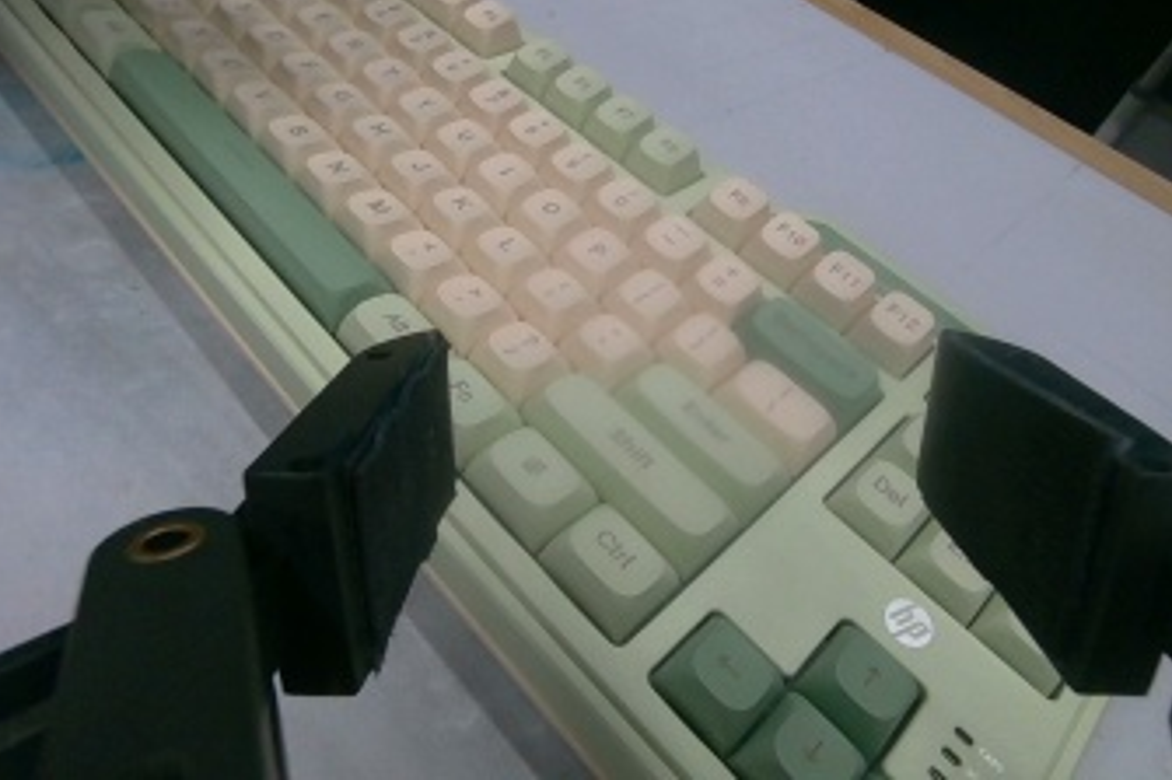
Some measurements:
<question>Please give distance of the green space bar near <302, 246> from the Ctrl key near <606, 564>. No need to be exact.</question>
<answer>10 cm</answer>
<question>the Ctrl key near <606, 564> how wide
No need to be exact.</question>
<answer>Just about 2 cm.</answer>
